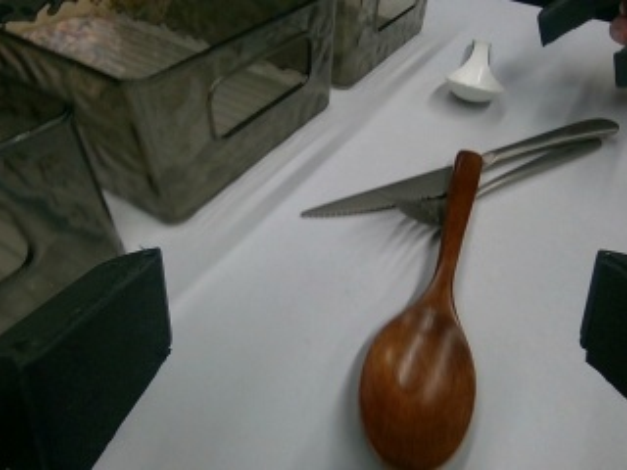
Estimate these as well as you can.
Prompt: From the camera, how far is the surface at column 351, row 445?
Response: 15cm or so.

Prompt: How far is the surface at column 351, row 445 to the surface at column 212, row 128?
Response: It comes to 15cm.

Prompt: Farther one, the surface at column 95, row 435 or the surface at column 277, row 196?
Response: The surface at column 277, row 196 sits farther back.

Prompt: Which lies at a shorter distance from the camera: the surface at column 153, row 420 or the surface at column 212, row 128?
Response: The surface at column 153, row 420 is nearer.

Prompt: Give the depth of the surface at column 100, row 208 relative to the camera.
Response: 17cm from the camera.

Prompt: Range to the surface at column 167, row 269?
Response: 20cm, roughly.

Prompt: how far is the surface at column 277, row 196 from the surface at column 153, row 420 in real life
Response: Around 12cm, point to point.

